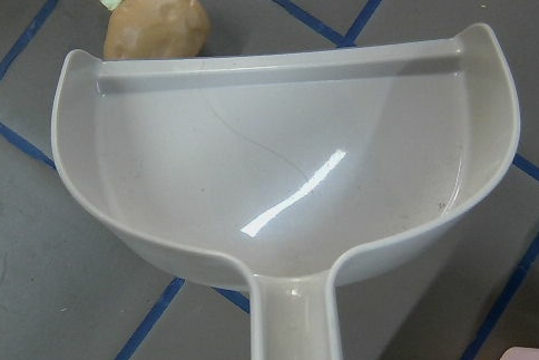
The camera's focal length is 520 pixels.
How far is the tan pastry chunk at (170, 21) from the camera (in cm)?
42.1
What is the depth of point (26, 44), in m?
0.46
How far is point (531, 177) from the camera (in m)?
0.45
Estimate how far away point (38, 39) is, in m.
0.46
